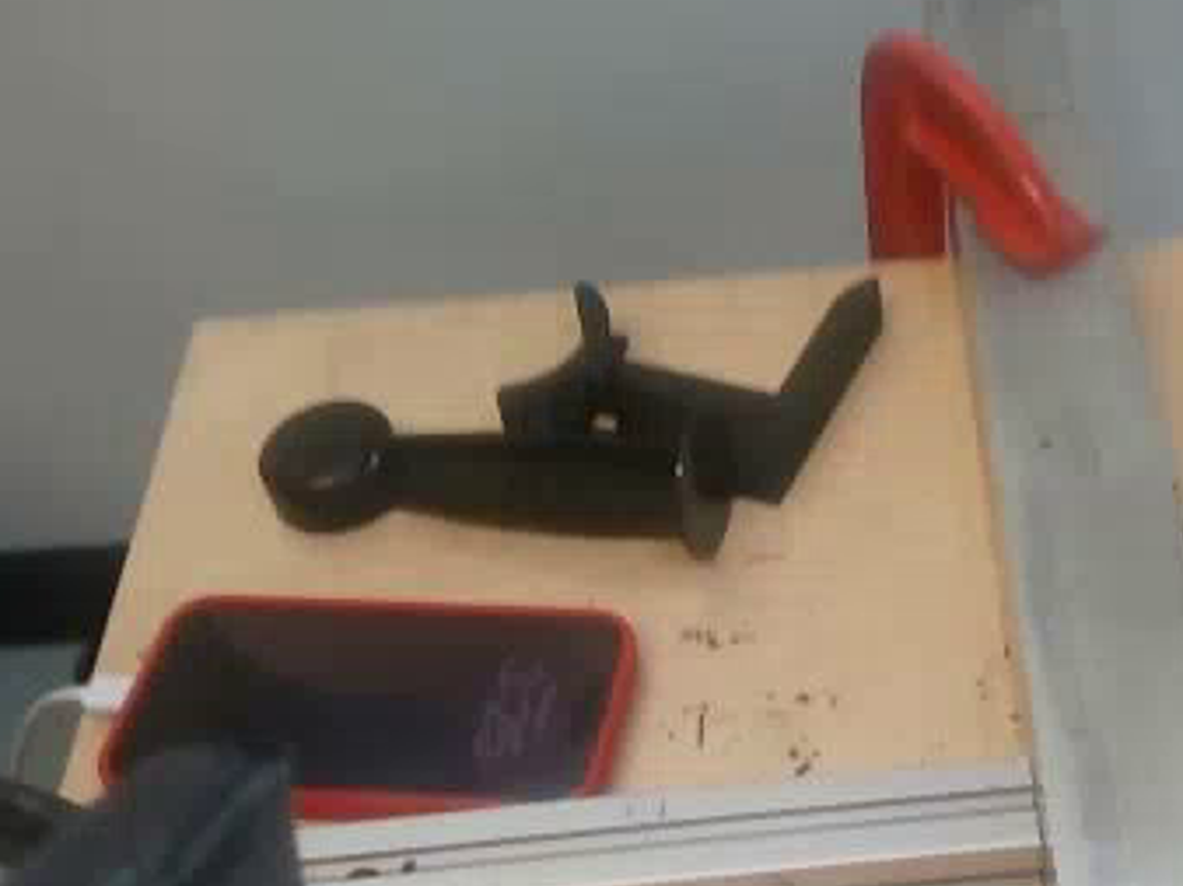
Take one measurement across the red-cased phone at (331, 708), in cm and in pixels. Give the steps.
Actual span ≈ 14.8 cm
Edges: (129, 703), (626, 717)
Span in pixels = √((626 - 129)² + (717 - 703)²) = 497 px
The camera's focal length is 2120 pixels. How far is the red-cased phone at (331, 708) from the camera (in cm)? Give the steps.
Depth = focal length · actual span / span in pixels = 2120 · 14.8 / 497 = 63.1 cm
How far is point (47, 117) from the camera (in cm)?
113.5
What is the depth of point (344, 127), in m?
1.128
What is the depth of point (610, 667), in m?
0.618
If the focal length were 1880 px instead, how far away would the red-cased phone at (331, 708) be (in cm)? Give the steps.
Depth = focal length · actual span / span in pixels = 1880 · 14.8 / 497 = 56.0 cm
